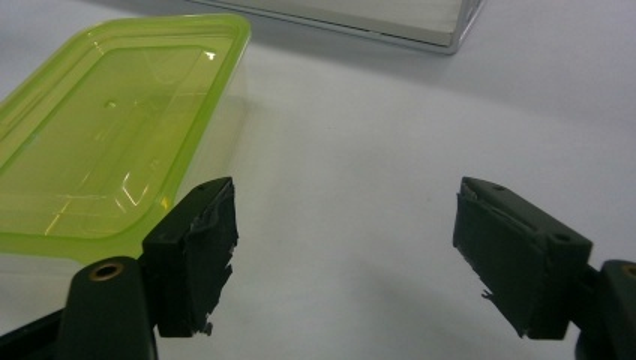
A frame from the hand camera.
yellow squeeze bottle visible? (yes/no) no
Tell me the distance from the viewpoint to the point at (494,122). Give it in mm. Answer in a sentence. The point at (494,122) lies at roughly 183 mm from the camera.
